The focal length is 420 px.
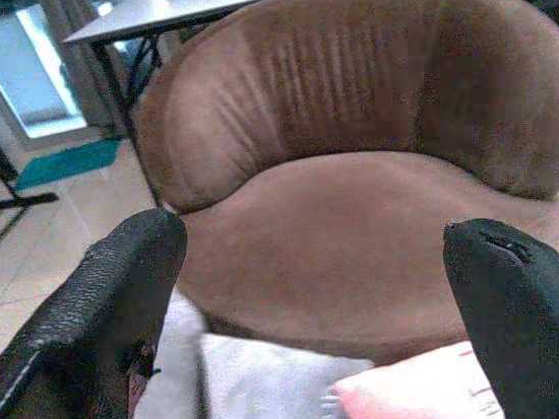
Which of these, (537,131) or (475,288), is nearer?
(475,288)

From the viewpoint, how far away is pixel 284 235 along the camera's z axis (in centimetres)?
75.1

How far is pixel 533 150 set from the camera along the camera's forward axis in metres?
0.713

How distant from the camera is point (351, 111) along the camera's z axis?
3.118ft

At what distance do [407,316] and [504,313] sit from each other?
0.574 m

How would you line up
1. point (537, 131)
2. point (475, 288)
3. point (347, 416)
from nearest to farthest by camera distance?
point (475, 288)
point (347, 416)
point (537, 131)

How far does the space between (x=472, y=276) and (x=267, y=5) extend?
39.31 inches

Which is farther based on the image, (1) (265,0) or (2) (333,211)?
(1) (265,0)

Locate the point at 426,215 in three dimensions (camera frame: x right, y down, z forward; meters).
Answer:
(0.259, 0.011, 0.738)

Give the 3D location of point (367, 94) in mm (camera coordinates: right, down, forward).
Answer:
(196, -257, 929)

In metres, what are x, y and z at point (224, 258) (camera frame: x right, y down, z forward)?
(-0.100, 0.087, 0.750)

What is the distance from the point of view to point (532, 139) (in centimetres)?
70.7

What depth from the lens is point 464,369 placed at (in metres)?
0.575

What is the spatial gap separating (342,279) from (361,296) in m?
0.041

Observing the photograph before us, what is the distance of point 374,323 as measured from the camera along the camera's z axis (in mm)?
620

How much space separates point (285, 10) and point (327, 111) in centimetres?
24.8

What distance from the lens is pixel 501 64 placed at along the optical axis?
0.732 meters

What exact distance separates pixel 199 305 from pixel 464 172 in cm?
58.7

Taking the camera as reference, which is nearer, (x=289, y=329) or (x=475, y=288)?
(x=475, y=288)

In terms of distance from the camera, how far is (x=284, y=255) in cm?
71.4

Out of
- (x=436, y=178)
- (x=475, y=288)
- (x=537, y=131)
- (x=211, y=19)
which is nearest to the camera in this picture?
(x=475, y=288)

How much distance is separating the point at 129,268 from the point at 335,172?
2.806 feet

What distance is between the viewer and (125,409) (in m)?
0.073
